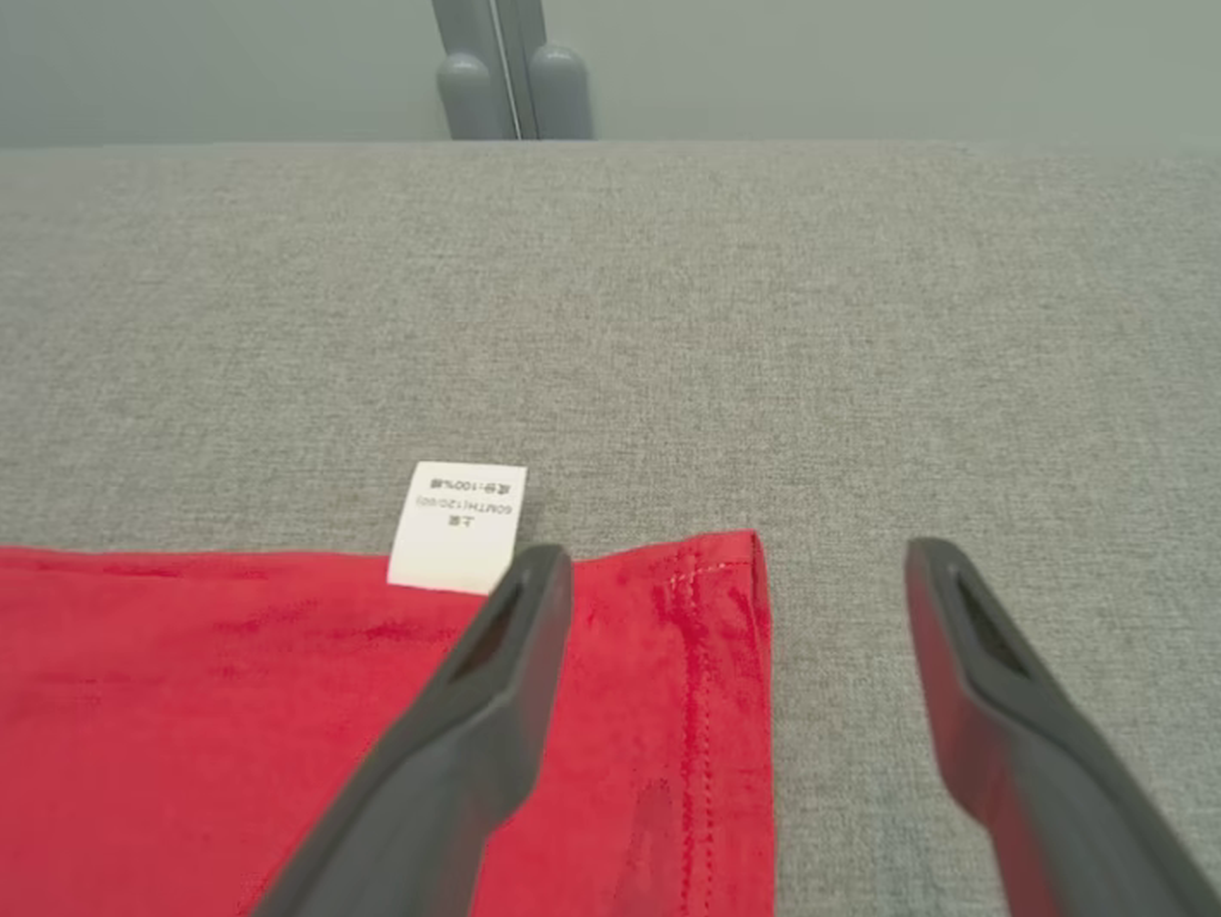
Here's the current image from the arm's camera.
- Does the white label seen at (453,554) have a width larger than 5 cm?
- no
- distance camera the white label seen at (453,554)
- 189 mm from the camera.
